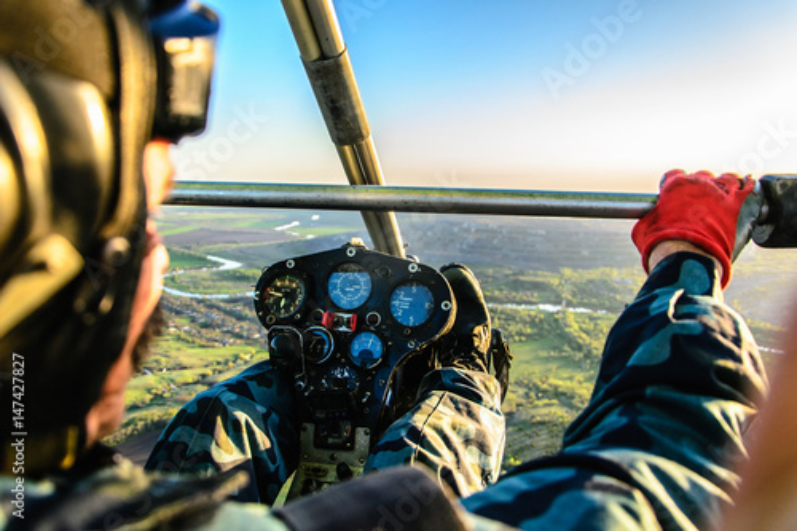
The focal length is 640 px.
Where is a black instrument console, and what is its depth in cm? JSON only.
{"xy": [348, 348], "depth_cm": 96.9}
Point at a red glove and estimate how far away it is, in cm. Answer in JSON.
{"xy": [702, 216], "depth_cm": 60.8}
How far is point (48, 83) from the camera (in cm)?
30.3
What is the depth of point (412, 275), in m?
1.009
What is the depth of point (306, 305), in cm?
100.8
